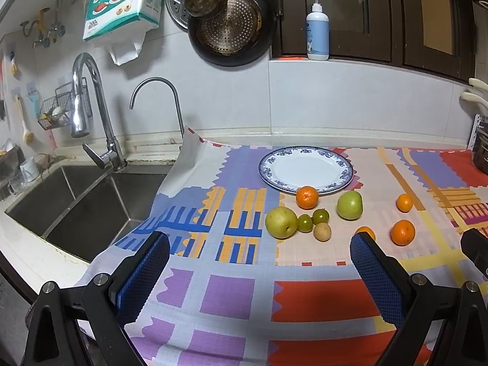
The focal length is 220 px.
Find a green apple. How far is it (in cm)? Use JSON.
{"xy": [281, 222], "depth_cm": 31.0}
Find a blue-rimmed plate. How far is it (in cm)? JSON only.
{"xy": [289, 169], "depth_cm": 51.4}
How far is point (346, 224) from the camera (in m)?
0.34
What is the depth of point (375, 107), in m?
0.53
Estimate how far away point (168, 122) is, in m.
0.62
